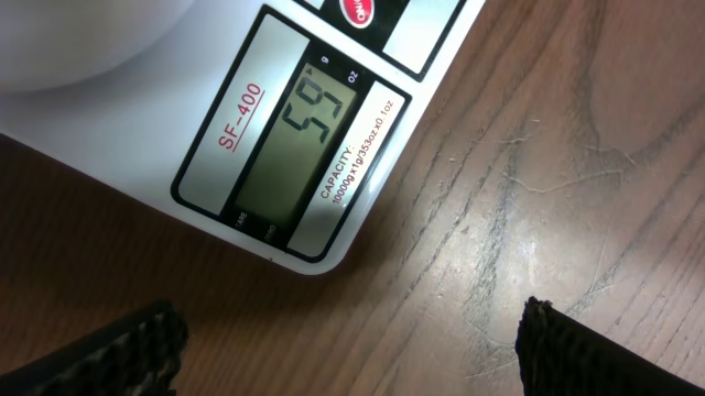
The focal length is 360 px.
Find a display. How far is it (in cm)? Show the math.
Pixel: (312, 114)
Edges: (263, 217), (332, 78)
Span in the image = √((332 − 263)² + (217 − 78)²) = 155 px
Physical span ≈ 5.3 cm
Depth = focal length × physical span ÷ span in the image = 360 × 5.3 ÷ 155 = 12.3 cm
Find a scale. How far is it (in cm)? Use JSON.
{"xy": [246, 128], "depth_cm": 11.8}
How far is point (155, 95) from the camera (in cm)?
11.1
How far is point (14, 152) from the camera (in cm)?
13.2
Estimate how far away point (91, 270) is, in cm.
13.9
